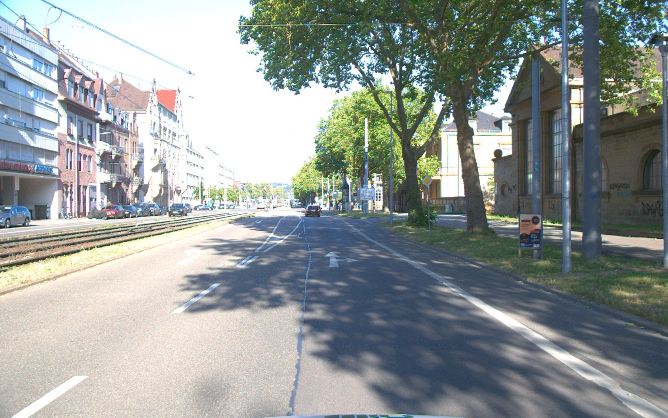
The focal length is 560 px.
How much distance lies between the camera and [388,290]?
1047 cm

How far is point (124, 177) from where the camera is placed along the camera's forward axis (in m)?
79.5

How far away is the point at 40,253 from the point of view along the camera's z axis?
17947 millimetres

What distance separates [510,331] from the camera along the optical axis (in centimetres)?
716

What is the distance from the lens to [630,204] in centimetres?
2799

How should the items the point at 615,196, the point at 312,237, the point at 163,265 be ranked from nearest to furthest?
the point at 163,265, the point at 312,237, the point at 615,196

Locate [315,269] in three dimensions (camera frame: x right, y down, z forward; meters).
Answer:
(-0.58, 1.49, 13.73)

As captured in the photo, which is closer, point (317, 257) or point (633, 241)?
point (317, 257)

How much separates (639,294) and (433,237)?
50.7 ft

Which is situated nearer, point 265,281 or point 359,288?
point 359,288

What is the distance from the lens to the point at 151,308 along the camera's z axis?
824 centimetres

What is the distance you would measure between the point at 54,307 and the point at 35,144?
166ft

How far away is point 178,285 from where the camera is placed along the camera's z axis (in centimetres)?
1052

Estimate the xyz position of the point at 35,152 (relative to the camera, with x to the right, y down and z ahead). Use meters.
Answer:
(-28.47, -4.70, 52.62)

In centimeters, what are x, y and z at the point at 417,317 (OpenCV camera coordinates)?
(112, 152, 800)

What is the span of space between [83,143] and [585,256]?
62052 millimetres

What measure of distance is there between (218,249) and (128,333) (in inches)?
488

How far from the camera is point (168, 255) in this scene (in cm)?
1644

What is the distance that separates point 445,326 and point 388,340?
1.14 metres

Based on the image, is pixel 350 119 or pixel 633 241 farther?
pixel 350 119

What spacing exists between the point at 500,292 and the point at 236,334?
5.85 m

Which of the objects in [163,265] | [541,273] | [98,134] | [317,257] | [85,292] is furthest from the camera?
[98,134]

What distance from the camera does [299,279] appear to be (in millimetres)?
11874
